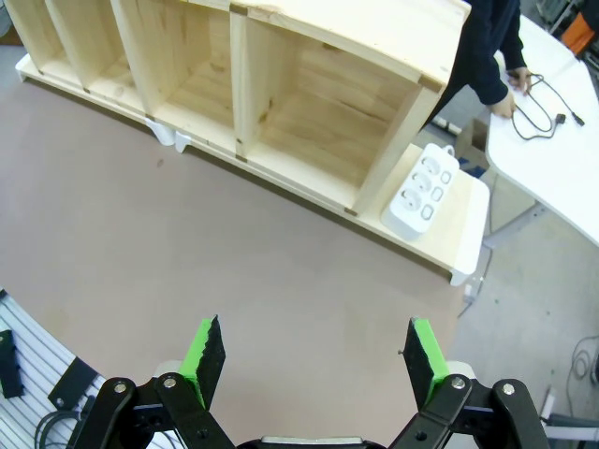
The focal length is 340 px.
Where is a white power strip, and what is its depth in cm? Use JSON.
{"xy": [408, 215], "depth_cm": 48.8}
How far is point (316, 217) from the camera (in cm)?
56.9
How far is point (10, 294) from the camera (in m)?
0.437
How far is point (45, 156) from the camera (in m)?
0.541
